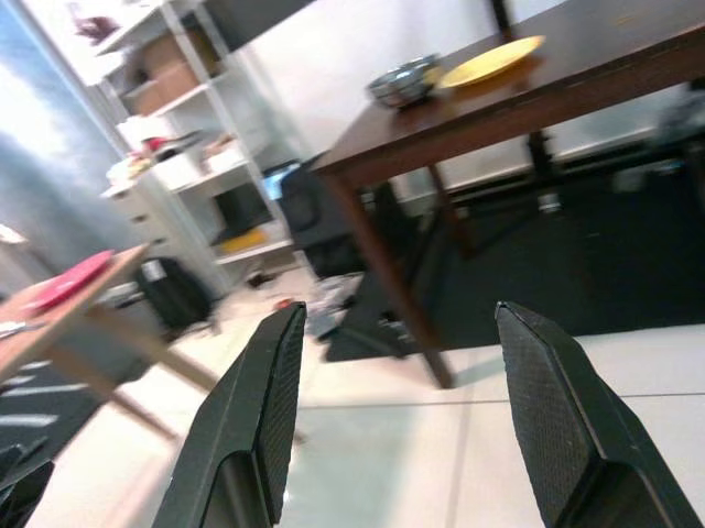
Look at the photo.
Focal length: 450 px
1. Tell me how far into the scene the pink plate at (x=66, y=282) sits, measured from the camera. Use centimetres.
93.5
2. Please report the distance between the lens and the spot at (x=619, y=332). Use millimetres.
968
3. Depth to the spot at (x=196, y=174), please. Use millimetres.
1855
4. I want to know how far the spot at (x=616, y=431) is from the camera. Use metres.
0.066
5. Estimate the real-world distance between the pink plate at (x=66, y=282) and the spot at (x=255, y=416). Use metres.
1.046
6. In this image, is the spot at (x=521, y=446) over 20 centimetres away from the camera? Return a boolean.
False
